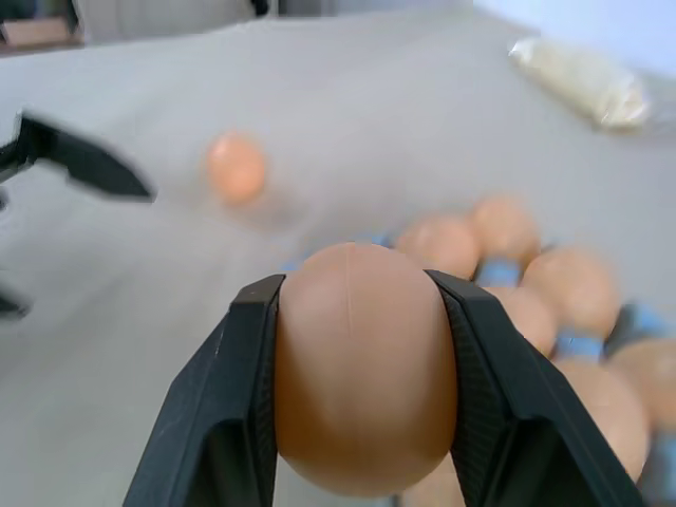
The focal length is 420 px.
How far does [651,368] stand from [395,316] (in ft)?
0.50

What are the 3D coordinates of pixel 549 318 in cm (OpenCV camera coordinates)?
(9.5, 2.9, 18.1)

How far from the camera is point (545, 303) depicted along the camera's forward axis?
190 mm

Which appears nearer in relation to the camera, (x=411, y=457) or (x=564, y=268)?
(x=411, y=457)

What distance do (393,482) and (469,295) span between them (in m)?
0.04

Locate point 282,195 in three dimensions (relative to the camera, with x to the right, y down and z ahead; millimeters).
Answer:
(-35, -40, 307)

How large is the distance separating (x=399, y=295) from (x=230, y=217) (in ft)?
0.73

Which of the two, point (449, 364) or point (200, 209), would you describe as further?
point (200, 209)

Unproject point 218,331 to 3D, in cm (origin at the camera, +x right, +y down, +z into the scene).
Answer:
(-1.9, 1.4, 7.1)

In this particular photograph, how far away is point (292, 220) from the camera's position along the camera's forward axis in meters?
0.29

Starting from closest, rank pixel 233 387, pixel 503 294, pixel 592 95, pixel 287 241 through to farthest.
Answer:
pixel 233 387 → pixel 503 294 → pixel 287 241 → pixel 592 95

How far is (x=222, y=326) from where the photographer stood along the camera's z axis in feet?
0.23

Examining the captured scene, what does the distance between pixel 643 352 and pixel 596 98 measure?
34.7 cm

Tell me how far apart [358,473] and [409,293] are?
0.109ft

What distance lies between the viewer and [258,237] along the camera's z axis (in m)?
0.27

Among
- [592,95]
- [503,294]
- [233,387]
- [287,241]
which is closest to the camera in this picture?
[233,387]

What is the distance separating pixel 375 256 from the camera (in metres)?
0.09

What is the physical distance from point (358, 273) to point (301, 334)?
0.054 ft

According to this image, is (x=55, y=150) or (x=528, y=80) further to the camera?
(x=528, y=80)

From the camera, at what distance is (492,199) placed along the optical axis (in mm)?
241

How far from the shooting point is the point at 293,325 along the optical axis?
77mm

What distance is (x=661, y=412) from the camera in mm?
153

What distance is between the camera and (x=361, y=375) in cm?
7.1
